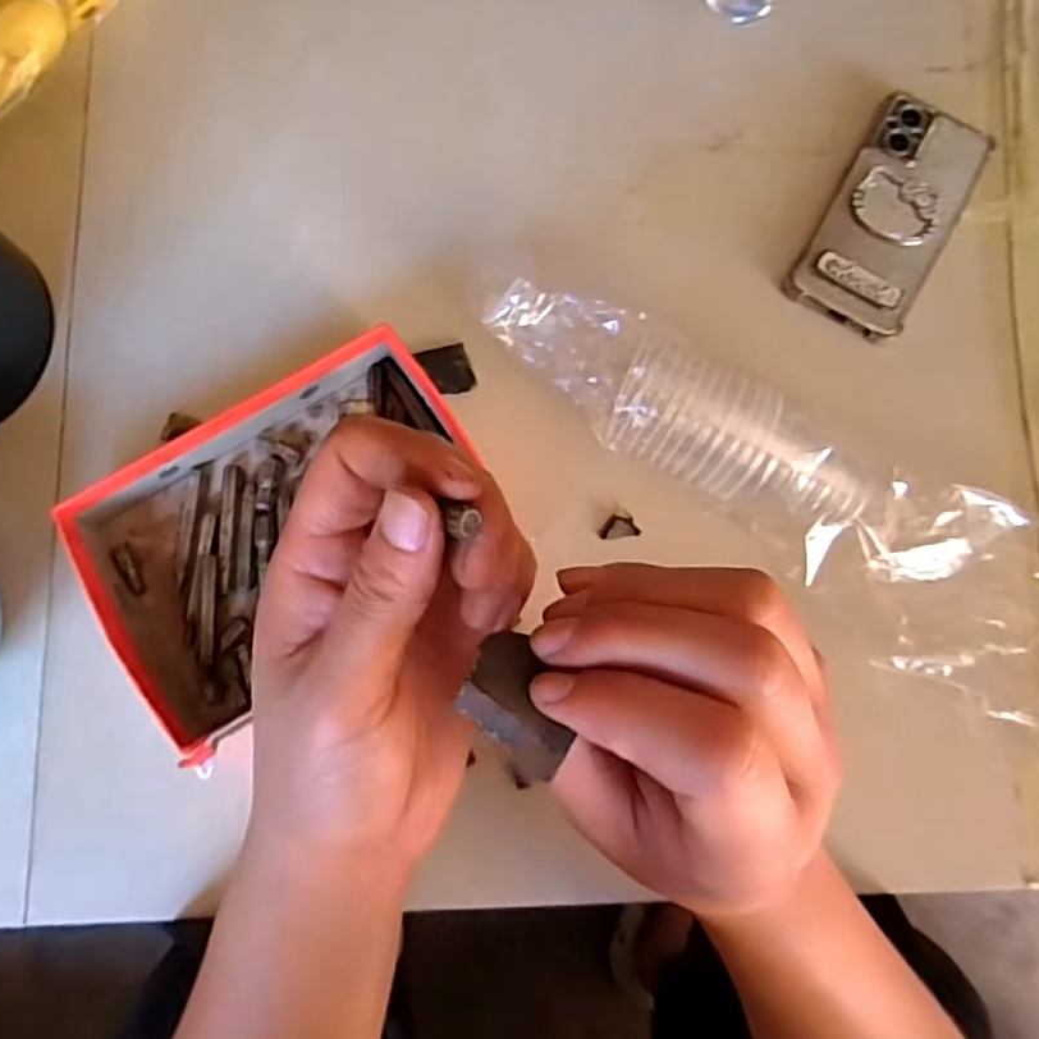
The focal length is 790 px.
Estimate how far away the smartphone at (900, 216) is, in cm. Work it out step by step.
Opposite edges: (944, 111), (835, 320)
True size across the view: about 14.8 cm
Apparent size = sqrt((944 - 835)^2 + (320 - 111)^2) = 236 px
Depth = focal length * true size / apparent size = 790 * 14.8 / 236 = 49.5 cm
